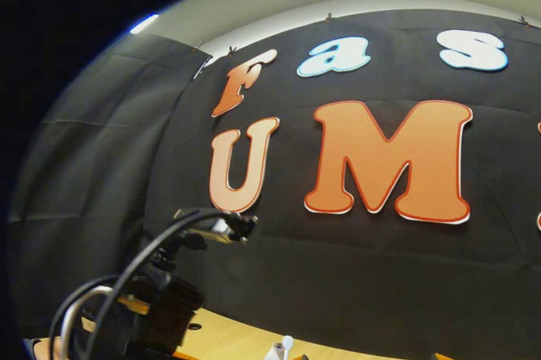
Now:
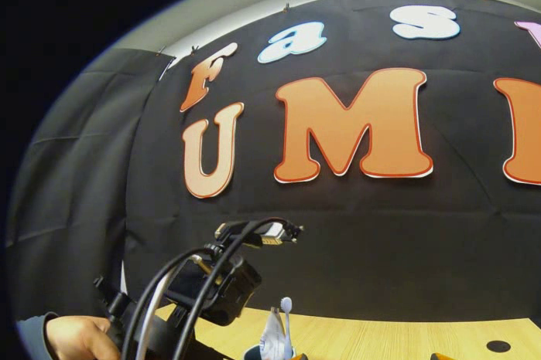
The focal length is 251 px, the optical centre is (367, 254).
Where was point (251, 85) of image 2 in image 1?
[289, 99]
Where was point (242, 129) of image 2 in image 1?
[275, 147]
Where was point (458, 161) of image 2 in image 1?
[494, 209]
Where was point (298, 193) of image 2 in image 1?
[327, 225]
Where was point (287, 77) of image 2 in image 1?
[327, 96]
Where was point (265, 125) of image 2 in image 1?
[300, 146]
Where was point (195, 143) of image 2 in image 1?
[224, 153]
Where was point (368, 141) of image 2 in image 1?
[406, 180]
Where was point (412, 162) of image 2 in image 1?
[449, 207]
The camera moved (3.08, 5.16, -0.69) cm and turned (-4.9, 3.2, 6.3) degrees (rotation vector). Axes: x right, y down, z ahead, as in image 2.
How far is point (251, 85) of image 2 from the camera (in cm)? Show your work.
Match in image 1: (289, 99)
Lens distortion: too large to triangulate
Depth ≈ 51.3 cm
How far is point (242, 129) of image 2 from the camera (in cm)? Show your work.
Match in image 1: (275, 147)
Lens distortion: too large to triangulate
Depth ≈ 56.1 cm
